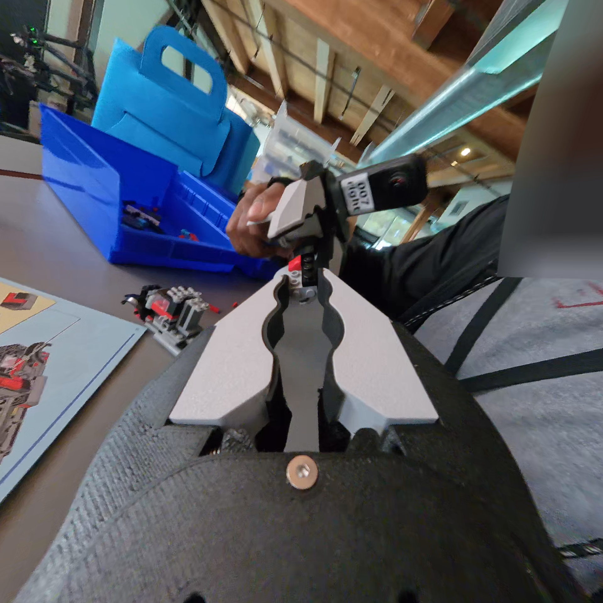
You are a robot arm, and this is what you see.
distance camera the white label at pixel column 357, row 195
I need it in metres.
0.268 metres
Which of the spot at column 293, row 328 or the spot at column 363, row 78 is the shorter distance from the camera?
the spot at column 293, row 328
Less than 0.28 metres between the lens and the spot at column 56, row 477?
yes
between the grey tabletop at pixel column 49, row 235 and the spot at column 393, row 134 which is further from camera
the spot at column 393, row 134
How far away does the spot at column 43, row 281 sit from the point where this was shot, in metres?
0.223 metres
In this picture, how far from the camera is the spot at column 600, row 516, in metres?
0.140 metres
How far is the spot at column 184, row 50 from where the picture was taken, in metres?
0.511 metres
